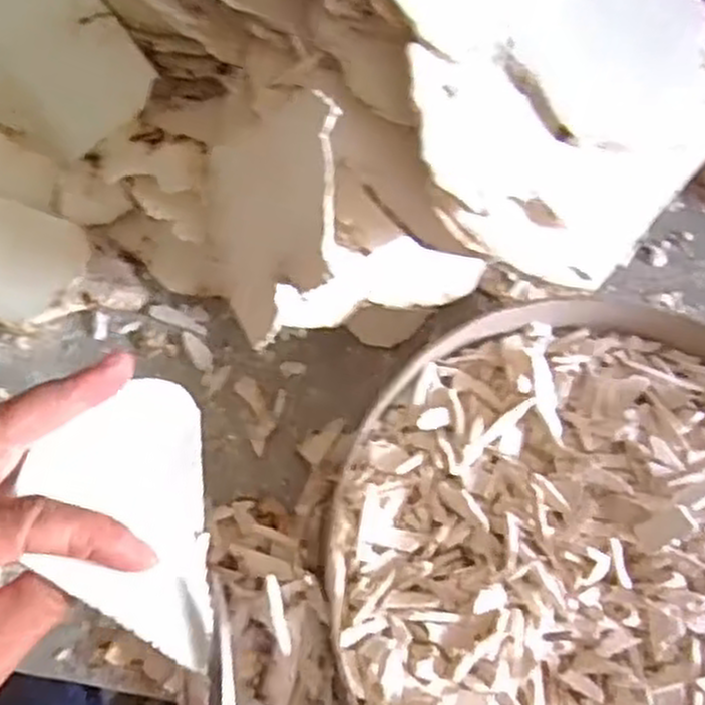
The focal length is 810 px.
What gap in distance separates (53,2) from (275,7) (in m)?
0.156

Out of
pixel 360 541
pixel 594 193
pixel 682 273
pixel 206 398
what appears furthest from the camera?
pixel 682 273

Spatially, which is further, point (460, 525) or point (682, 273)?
point (682, 273)

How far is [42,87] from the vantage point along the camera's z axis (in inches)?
18.43

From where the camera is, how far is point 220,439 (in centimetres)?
45.0

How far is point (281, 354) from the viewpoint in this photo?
47.9cm

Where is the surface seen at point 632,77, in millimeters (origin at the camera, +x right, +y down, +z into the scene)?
(133, -131, 376)

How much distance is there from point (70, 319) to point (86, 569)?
8.78 inches

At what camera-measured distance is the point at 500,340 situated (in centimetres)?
47.5

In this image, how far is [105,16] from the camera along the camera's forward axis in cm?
45.9

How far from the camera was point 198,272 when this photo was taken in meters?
0.452

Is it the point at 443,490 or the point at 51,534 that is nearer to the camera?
the point at 51,534

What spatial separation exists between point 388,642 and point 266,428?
0.134m

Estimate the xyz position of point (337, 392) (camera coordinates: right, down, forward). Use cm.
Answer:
(-0.9, 2.3, 47.7)

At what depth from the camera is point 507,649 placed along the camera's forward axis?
1.274 ft

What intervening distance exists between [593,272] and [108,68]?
0.951 ft

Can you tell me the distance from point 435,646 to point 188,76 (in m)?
0.340

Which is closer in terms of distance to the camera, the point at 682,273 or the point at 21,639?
the point at 21,639

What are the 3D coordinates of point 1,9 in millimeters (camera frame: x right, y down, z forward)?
(-212, -207, 482)

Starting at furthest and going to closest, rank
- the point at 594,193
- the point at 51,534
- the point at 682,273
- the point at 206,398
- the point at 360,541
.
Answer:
the point at 682,273, the point at 206,398, the point at 360,541, the point at 594,193, the point at 51,534

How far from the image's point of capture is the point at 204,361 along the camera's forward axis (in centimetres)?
46.9

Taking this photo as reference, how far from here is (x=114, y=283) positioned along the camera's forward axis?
48.6 centimetres

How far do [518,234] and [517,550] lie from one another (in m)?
0.161
